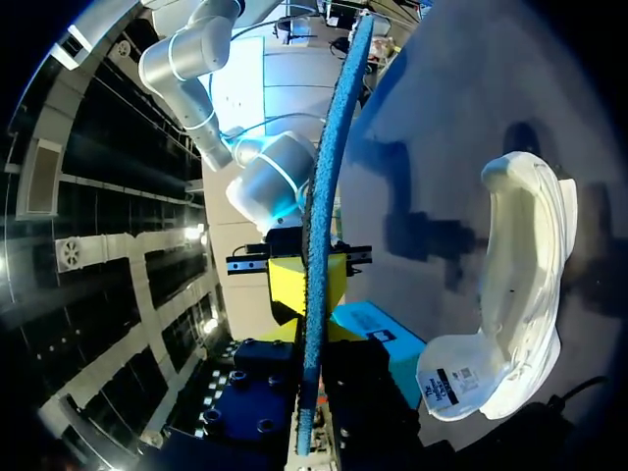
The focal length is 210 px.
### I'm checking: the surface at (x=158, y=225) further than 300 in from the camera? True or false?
False

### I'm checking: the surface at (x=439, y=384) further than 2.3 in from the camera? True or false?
True

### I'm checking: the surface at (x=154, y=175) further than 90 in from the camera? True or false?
True

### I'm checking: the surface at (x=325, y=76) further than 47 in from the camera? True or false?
True

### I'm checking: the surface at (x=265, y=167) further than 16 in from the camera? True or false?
False

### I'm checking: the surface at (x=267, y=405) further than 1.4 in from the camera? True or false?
True

